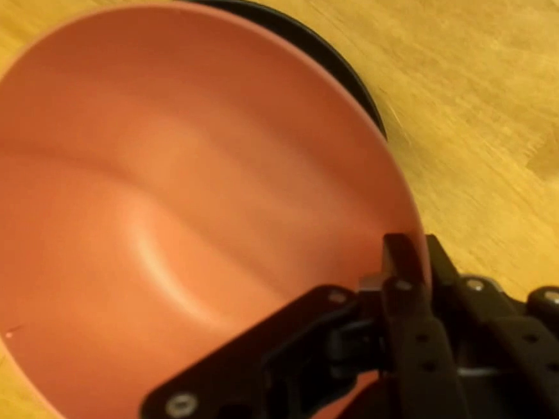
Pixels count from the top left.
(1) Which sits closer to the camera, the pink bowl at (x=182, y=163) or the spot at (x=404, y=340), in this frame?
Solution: spot at (x=404, y=340)
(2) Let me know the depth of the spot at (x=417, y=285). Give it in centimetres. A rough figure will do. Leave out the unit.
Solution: 13
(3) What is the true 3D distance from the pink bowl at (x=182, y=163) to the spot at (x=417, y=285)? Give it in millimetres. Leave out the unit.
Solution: 122
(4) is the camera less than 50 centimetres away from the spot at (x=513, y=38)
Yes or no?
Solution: Yes
